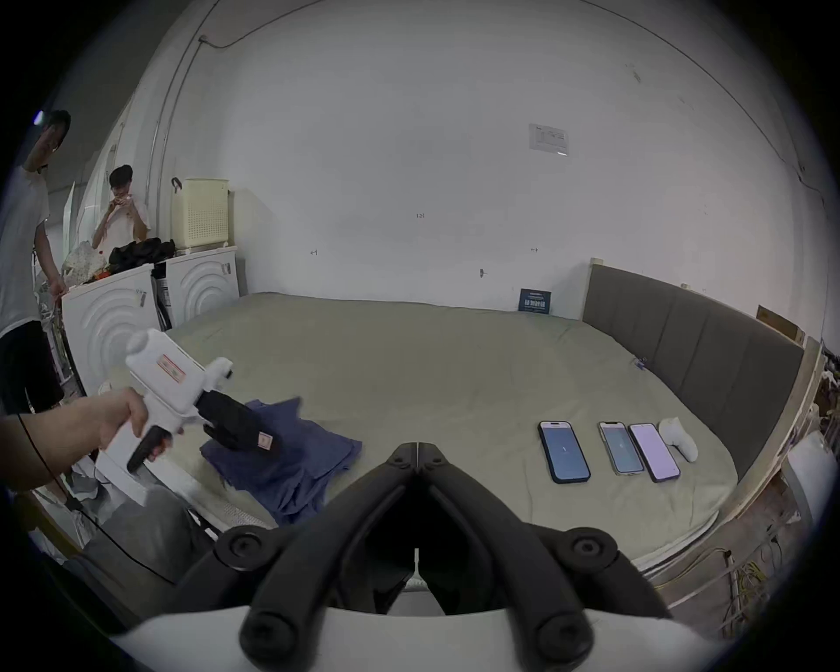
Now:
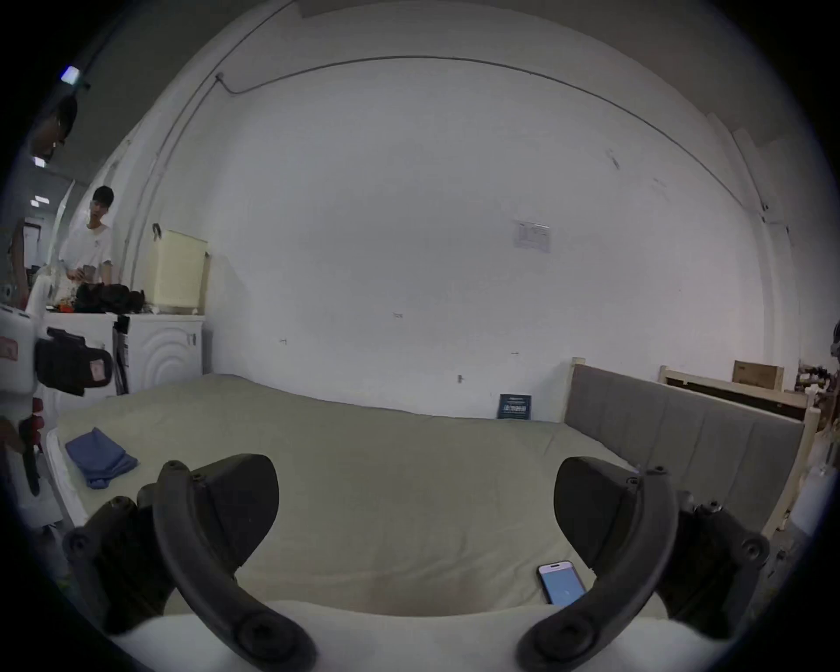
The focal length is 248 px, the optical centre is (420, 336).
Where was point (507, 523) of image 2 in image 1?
[516, 386]
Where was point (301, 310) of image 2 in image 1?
[328, 221]
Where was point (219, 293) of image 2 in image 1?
[246, 222]
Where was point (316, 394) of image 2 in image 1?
[348, 297]
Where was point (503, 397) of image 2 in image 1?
[523, 291]
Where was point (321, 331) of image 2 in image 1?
[348, 238]
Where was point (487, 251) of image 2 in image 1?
[503, 153]
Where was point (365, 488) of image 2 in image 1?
[393, 356]
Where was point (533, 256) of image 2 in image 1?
[550, 158]
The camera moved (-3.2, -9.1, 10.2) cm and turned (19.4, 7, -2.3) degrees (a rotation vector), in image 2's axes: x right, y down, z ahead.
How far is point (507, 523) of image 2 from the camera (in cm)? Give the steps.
Same point in image 1: (516, 386)
Lens distortion: too large to triangulate
Estimated depth ≈ 42.0 cm
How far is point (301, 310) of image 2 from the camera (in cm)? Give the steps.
Same point in image 1: (328, 221)
Lens distortion: too large to triangulate
Estimated depth ≈ 123.9 cm
